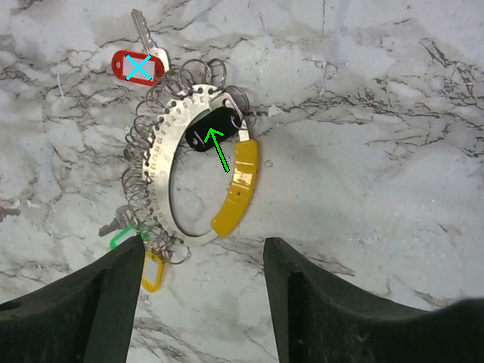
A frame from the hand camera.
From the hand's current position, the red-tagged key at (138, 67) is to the left.
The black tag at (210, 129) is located 4.5 inches from the end effector's fingertips.
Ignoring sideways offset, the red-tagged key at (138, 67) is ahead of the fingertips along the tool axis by 6.4 inches.
